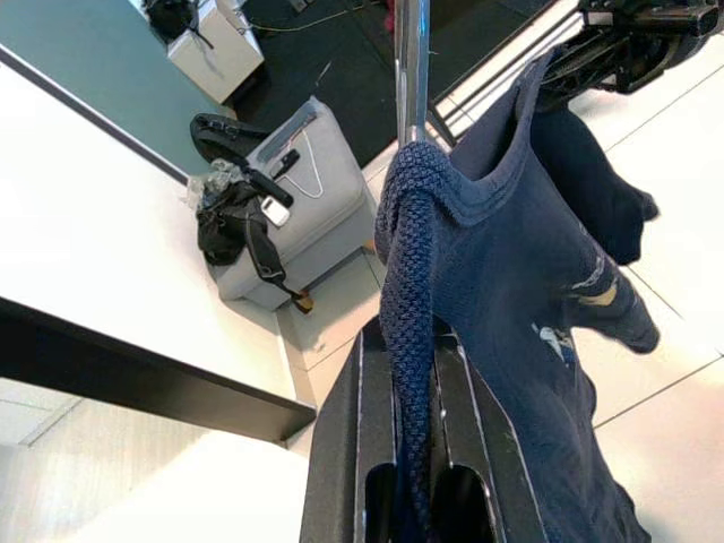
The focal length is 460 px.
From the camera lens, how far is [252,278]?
1.218m

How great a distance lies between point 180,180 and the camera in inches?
58.40

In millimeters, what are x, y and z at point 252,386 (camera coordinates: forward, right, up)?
(1122, -276, -287)

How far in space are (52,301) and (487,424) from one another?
0.989m

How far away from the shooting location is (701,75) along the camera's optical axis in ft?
3.788

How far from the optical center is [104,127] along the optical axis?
1.340 m

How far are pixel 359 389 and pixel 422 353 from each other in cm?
1.3

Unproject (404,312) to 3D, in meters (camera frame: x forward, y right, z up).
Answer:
(0.080, 0.007, -0.008)

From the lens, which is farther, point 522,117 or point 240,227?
point 240,227

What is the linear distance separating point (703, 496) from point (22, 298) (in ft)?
4.057

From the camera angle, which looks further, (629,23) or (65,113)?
(65,113)

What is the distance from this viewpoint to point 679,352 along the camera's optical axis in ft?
2.952

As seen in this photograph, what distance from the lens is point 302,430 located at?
4.065ft

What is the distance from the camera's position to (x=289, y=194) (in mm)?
1252

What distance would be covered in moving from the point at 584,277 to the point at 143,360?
2.920ft

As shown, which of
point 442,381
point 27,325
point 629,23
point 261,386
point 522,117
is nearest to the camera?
point 442,381

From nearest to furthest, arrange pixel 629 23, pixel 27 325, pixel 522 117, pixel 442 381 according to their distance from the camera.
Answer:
pixel 442 381 < pixel 522 117 < pixel 629 23 < pixel 27 325

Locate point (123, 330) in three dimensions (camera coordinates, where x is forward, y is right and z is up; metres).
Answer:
(0.926, -0.491, -0.125)

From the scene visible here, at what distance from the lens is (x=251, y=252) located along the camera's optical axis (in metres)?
1.181

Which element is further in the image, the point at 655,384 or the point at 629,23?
the point at 655,384

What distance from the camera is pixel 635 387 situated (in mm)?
909

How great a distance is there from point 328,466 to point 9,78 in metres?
1.474
